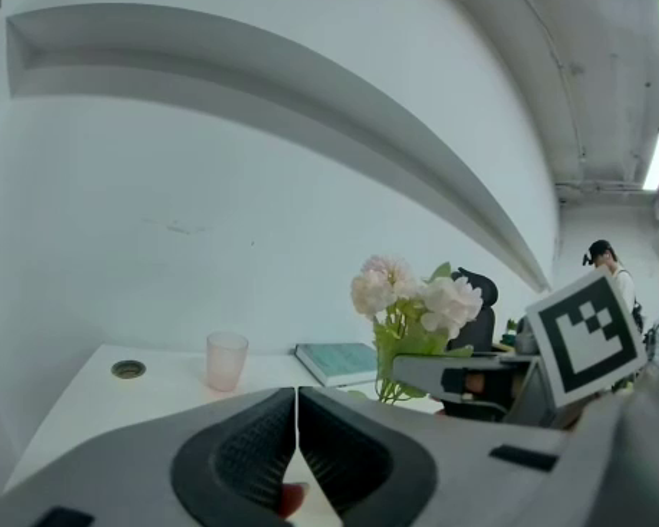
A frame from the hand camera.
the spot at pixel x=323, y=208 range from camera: 0.594 m
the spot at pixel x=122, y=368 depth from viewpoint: 0.271 m
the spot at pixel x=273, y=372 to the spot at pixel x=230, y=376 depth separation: 0.119 m
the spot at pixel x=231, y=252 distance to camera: 0.470 m
